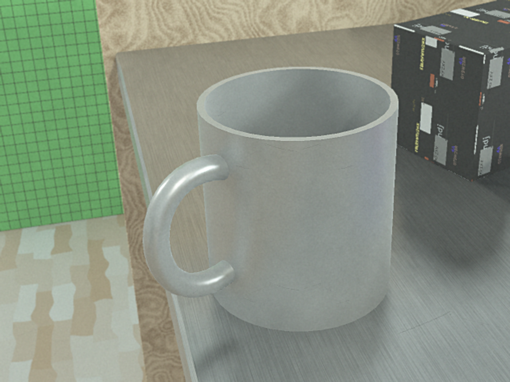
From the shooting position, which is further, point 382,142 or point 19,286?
point 19,286

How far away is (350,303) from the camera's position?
31.9 cm

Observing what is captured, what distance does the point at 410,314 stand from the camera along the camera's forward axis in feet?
1.07

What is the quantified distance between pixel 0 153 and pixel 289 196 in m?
1.54

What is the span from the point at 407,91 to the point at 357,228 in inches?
6.76

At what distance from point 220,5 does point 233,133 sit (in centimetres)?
39.8

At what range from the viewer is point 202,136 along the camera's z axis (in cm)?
30.7

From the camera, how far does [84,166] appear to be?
177.8 centimetres

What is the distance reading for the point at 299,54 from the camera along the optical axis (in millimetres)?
636

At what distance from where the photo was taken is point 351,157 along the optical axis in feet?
0.94

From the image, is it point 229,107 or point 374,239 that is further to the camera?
point 229,107

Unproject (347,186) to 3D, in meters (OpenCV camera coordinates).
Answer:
(0.034, -0.002, 0.292)

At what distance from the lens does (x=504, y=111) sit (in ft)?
1.38

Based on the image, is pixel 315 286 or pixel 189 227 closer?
pixel 315 286

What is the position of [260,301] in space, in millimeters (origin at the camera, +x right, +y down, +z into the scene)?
(2, 45, 317)

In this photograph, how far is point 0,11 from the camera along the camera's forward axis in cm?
158.5

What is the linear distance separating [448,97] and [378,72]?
0.17 metres
